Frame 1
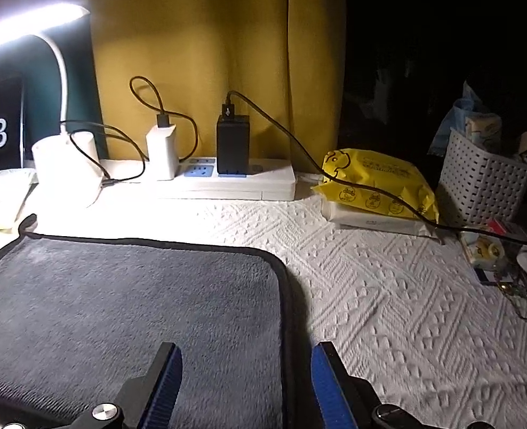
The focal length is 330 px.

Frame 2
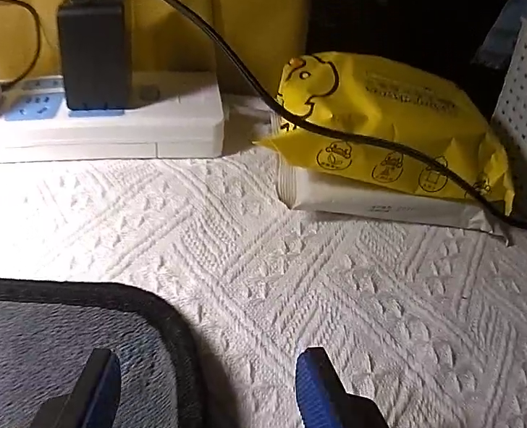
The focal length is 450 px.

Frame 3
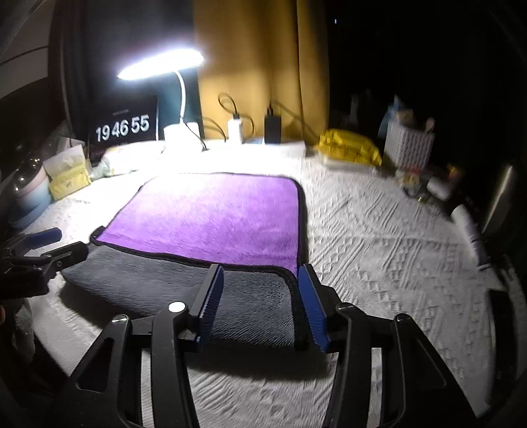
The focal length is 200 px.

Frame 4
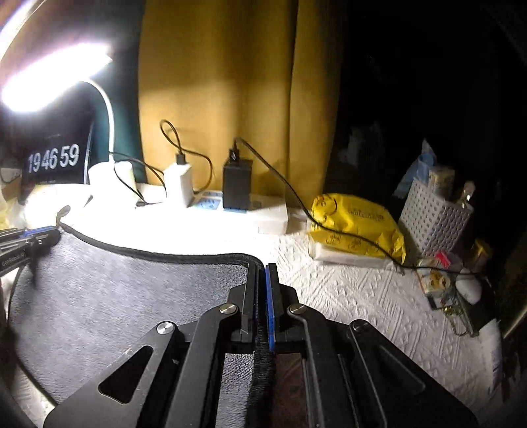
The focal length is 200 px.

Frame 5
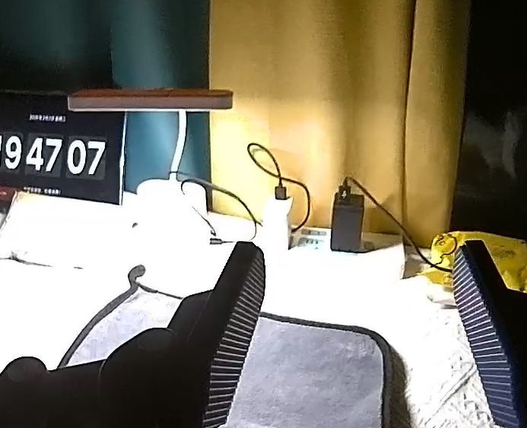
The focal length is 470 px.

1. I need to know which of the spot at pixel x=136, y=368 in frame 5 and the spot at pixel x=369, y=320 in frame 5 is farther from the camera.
the spot at pixel x=369, y=320 in frame 5
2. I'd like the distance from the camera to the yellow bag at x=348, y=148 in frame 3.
36.4 centimetres
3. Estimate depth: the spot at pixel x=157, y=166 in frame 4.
33.9 centimetres
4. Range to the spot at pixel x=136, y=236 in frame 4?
25.0 centimetres
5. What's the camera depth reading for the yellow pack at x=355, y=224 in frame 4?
22.2 centimetres
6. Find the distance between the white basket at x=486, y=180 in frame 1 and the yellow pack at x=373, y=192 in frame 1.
15.1 centimetres
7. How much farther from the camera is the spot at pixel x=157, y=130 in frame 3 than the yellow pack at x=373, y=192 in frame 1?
14.9 centimetres
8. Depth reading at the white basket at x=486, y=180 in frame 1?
32.6 centimetres
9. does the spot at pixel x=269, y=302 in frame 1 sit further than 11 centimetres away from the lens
yes
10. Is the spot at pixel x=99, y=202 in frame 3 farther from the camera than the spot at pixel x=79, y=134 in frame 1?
no
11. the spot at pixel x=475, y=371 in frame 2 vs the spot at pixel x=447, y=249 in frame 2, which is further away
the spot at pixel x=447, y=249 in frame 2
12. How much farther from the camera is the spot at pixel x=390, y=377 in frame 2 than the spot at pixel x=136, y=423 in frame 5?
10.8 centimetres
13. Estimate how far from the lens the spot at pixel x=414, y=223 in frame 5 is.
61.4 centimetres
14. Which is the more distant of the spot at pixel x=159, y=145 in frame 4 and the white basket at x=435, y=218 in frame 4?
the spot at pixel x=159, y=145 in frame 4
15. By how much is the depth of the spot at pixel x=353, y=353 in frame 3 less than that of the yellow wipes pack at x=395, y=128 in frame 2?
15.9 centimetres
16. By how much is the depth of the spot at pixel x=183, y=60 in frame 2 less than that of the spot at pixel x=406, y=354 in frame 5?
15.6 centimetres
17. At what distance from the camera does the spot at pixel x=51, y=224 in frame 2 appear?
21.2 centimetres
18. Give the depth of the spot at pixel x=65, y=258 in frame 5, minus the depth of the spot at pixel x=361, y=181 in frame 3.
18.5 centimetres
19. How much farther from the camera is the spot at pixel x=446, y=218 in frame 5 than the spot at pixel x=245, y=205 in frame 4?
31.5 centimetres
